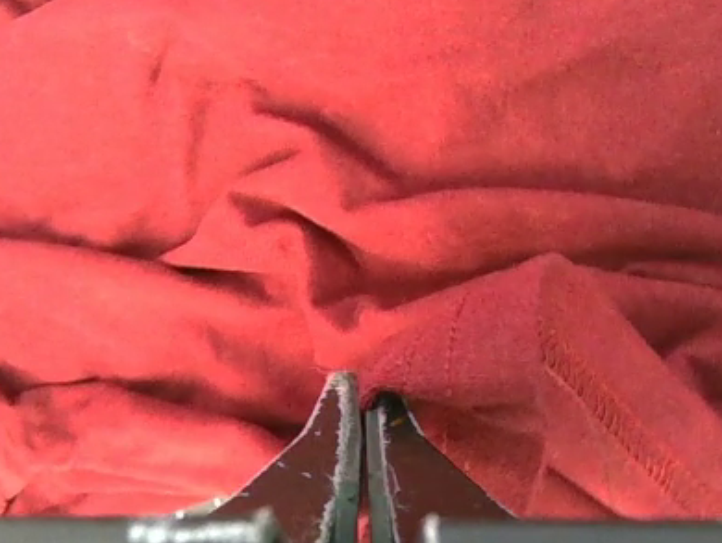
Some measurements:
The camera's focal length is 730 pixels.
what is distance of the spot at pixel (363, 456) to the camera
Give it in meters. 0.105
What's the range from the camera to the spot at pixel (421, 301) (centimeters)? 24.1
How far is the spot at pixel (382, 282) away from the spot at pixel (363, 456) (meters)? 0.155
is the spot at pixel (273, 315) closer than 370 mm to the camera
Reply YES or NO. YES
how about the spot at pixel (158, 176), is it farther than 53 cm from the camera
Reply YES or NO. NO
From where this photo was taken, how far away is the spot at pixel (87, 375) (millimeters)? 339
